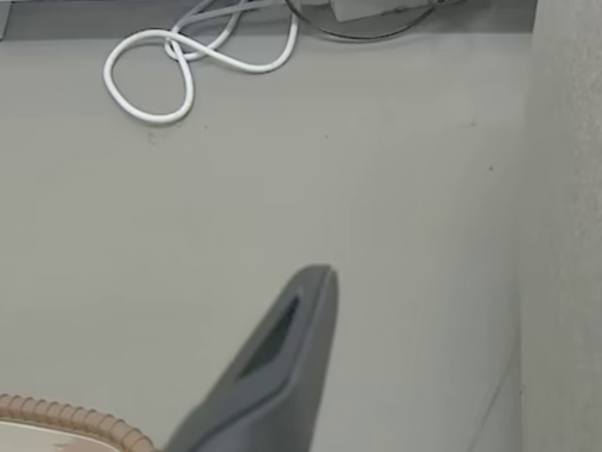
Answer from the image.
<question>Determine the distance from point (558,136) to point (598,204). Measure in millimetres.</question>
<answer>62</answer>
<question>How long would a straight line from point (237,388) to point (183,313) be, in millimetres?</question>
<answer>486</answer>
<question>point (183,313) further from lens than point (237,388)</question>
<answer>yes</answer>
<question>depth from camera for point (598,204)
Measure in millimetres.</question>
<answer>182</answer>
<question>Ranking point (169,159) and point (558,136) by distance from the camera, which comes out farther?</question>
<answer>point (169,159)</answer>
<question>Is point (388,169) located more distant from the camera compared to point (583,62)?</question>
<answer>yes</answer>
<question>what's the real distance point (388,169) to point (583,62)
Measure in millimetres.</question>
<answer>397</answer>
